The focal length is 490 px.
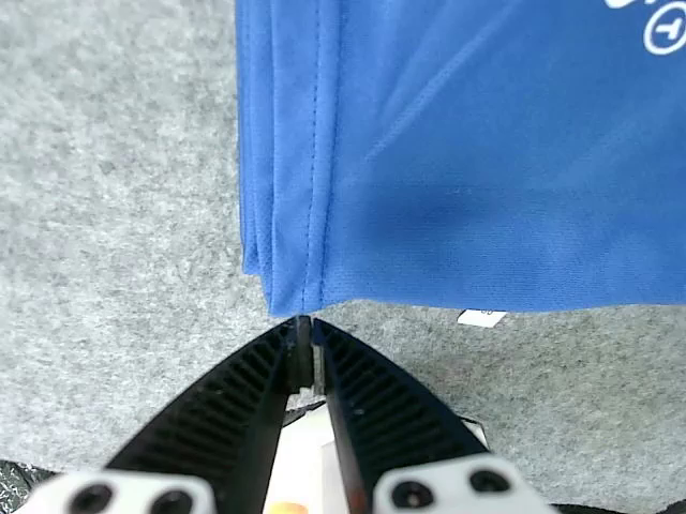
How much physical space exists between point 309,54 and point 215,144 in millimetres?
37

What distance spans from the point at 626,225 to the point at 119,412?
0.20 m

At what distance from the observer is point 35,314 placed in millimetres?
171

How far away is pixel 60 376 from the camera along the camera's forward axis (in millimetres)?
188

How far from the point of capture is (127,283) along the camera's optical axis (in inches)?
6.46

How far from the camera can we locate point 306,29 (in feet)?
0.40

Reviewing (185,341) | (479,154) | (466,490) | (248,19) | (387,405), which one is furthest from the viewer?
(185,341)

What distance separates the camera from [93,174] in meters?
0.14

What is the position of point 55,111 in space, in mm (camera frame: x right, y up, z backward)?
(-75, 38, -133)

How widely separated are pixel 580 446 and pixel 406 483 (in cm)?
18.6

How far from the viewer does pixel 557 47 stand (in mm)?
128

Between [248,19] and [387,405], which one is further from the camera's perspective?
[248,19]

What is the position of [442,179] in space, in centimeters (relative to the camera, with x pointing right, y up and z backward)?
(3.4, 2.2, -14.7)

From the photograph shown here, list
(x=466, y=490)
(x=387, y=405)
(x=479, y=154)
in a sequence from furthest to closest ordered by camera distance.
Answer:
1. (x=479, y=154)
2. (x=387, y=405)
3. (x=466, y=490)

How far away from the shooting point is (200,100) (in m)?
0.13

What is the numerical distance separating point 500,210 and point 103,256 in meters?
0.13

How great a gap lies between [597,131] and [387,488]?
0.391ft

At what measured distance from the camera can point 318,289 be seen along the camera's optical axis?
0.16 metres

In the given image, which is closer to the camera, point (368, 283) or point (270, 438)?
point (270, 438)

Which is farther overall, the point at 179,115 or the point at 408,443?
the point at 179,115

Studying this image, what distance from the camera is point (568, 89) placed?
13.4 cm

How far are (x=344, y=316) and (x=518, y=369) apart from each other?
75 mm

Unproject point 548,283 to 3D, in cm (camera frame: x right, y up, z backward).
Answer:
(7.3, -1.1, -16.3)
